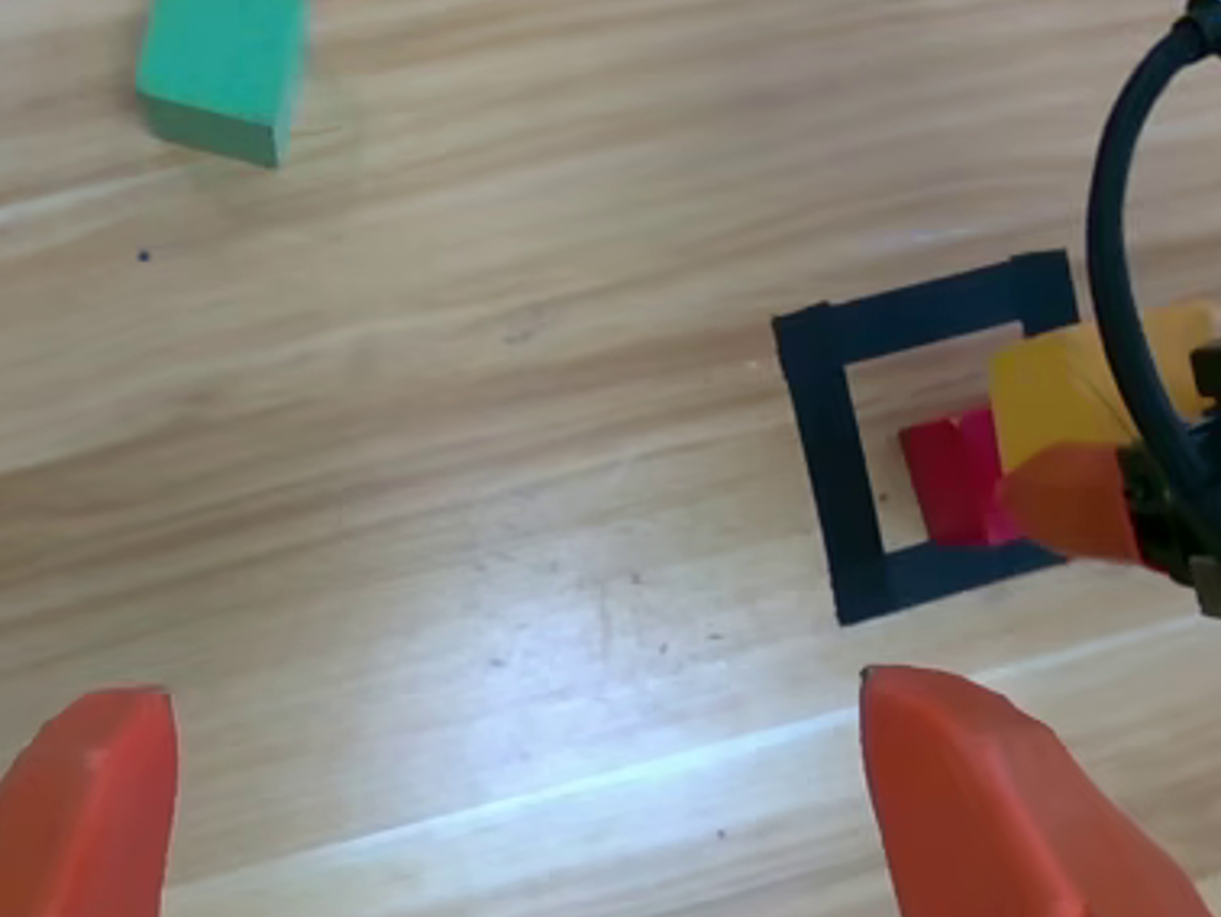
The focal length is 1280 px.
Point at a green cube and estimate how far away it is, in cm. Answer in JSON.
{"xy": [227, 43], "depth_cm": 34.9}
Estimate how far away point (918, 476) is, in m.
0.41
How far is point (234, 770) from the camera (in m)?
0.41
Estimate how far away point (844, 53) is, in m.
0.40
